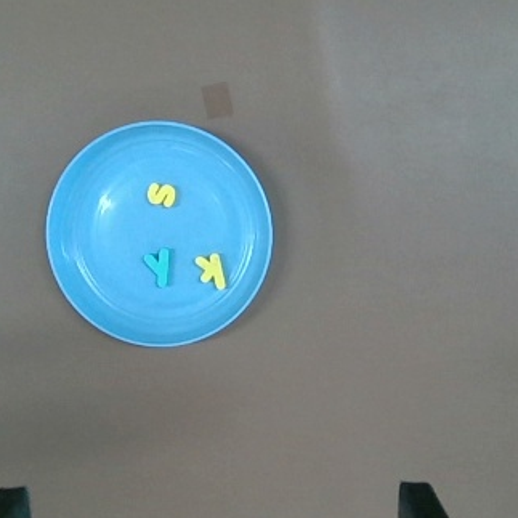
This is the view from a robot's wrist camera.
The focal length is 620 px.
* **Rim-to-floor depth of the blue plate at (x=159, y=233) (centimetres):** 1.7
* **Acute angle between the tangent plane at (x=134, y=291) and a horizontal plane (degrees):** 2
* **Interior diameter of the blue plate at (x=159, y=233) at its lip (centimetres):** 18.8
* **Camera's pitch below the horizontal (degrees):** 85
